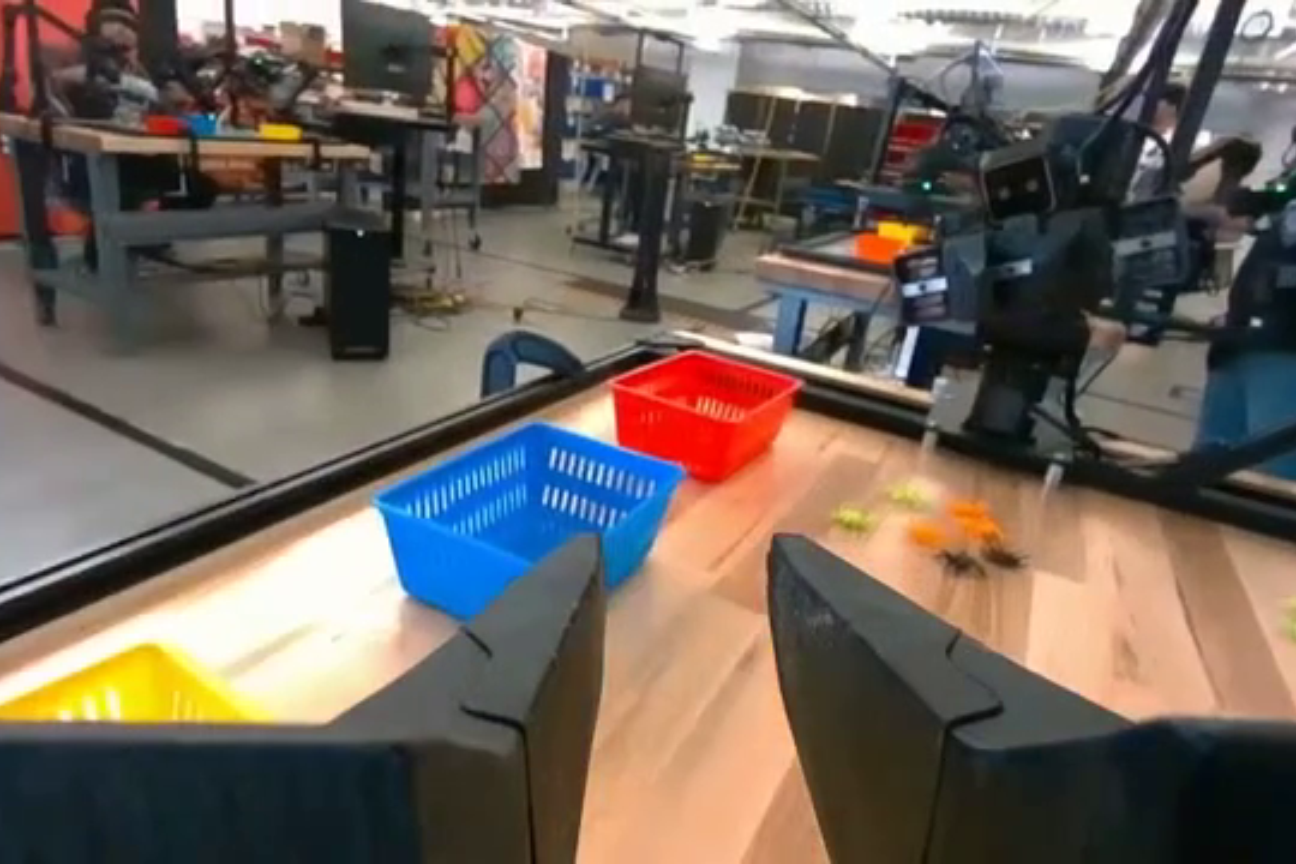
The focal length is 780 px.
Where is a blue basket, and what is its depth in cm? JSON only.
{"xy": [548, 483], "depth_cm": 50.9}
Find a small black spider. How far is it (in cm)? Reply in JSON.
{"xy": [958, 562], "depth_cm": 52.4}
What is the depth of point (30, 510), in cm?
200.0
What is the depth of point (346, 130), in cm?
394.3
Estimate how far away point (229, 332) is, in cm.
359.9
